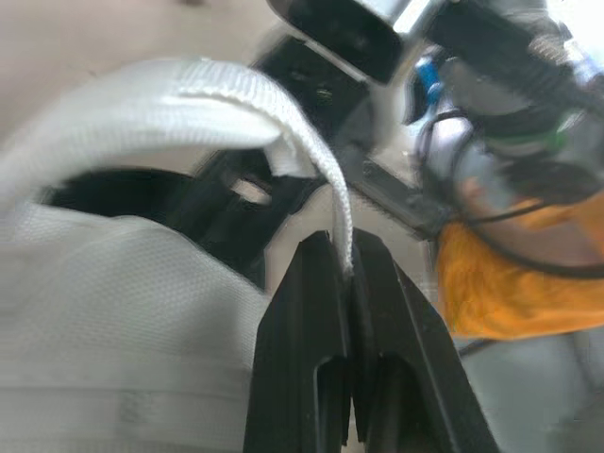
Q: I'm checking: the white strap at (227, 100) further than 3 cm from the camera? True or false?
A: True.
Q: I'm checking: pixel (157, 329) further than 5.9 cm from the camera? True or false?
A: True.
Q: I'm checking: pixel (187, 85) further than 3.4 cm from the camera? True or false?
A: True.
Q: I'm checking: pixel (239, 102) further than 4 cm from the camera? True or false?
A: True.
Q: I'm checking: pixel (157, 345) further than 6.5 cm from the camera? True or false?
A: True.
